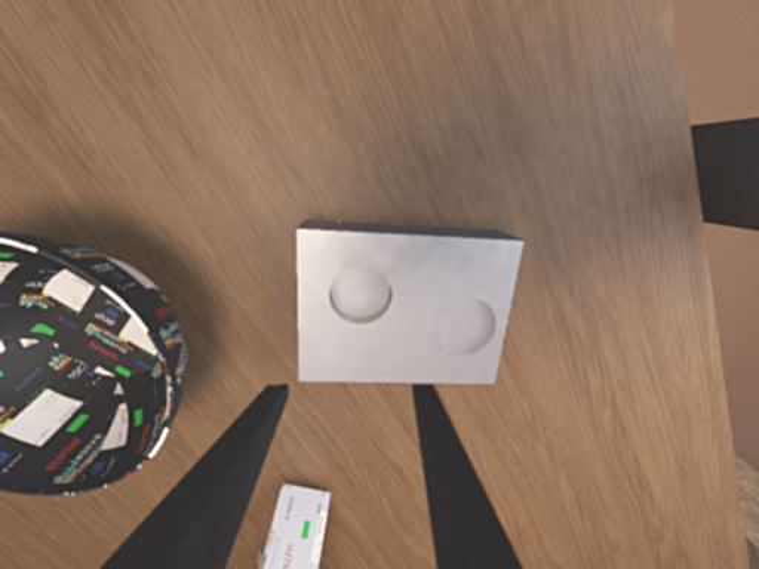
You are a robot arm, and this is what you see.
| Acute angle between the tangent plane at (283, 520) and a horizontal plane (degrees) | 64° |
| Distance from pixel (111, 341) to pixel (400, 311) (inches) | 8.5 in |
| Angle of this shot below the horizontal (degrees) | 70° |
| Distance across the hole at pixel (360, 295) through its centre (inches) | 1.6 in |
